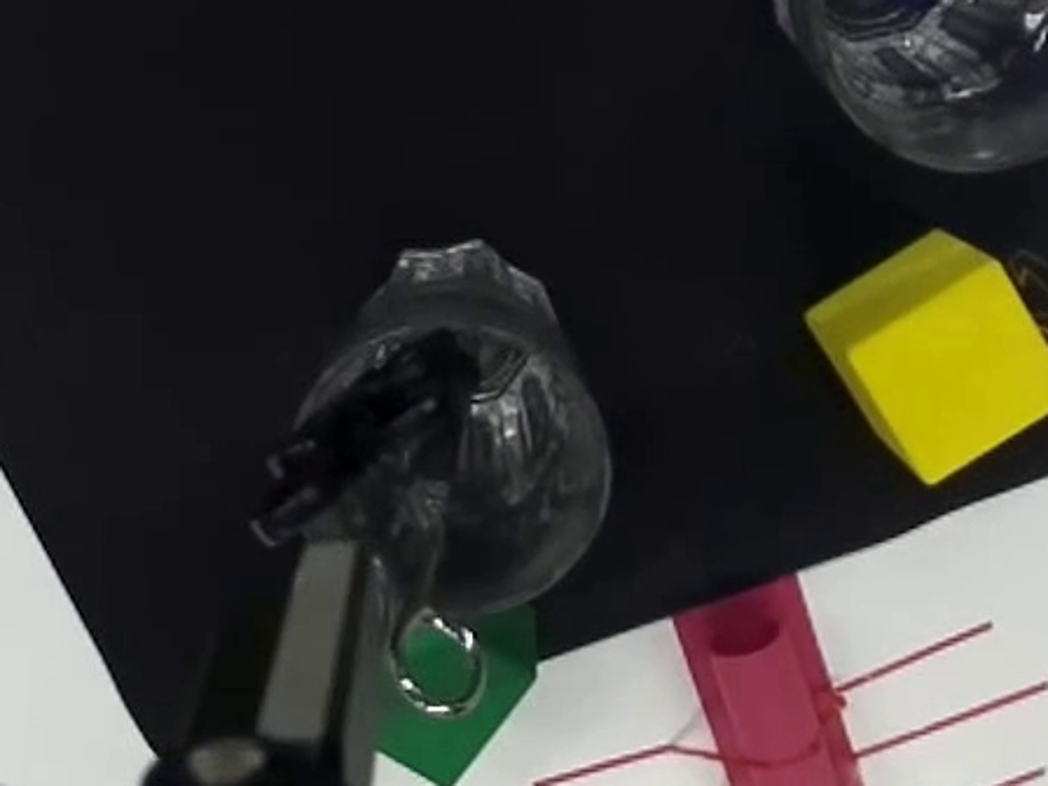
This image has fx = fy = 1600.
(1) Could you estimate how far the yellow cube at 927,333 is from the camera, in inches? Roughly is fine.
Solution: 18 in
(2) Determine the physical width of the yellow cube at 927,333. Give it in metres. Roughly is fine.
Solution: 0.05 m
